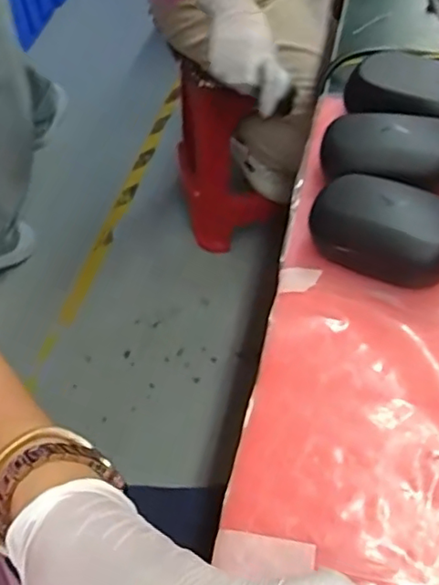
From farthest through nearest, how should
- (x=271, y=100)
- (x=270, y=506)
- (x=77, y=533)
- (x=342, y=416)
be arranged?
(x=271, y=100) > (x=342, y=416) > (x=270, y=506) > (x=77, y=533)

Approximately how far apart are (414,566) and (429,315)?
0.448 feet

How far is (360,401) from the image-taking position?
0.29 meters

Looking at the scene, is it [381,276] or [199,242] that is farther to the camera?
[199,242]

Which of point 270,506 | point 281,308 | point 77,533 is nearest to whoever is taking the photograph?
point 77,533

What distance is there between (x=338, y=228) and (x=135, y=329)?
1.00 m

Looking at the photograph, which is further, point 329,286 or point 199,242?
point 199,242

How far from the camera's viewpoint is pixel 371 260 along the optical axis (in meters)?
0.34

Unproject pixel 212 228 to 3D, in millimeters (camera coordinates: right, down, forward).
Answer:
(-14, -137, 1368)

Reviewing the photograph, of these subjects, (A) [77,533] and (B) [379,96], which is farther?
(B) [379,96]

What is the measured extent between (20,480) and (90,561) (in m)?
0.05

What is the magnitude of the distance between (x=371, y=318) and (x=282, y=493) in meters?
0.11

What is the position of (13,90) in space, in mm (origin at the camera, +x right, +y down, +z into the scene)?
(-403, -389, 1226)

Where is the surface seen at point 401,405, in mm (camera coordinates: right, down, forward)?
(89, 56, 284)

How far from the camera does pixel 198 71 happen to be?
1132 millimetres

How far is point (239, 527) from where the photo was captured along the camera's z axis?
0.25m

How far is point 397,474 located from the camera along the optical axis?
0.26 metres

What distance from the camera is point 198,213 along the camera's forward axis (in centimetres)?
138.1

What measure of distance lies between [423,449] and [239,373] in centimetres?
91.1

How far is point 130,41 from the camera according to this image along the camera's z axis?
2.12 metres

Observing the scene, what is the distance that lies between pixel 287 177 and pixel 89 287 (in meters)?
0.56

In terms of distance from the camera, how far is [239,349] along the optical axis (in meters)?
1.20

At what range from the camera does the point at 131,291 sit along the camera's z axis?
4.644ft
